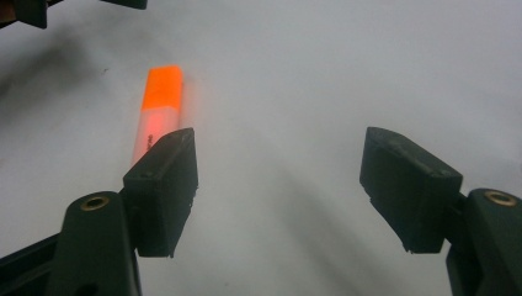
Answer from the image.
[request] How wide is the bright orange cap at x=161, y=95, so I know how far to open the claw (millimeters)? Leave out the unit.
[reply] 24
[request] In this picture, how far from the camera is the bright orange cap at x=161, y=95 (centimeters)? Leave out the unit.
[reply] 17.9
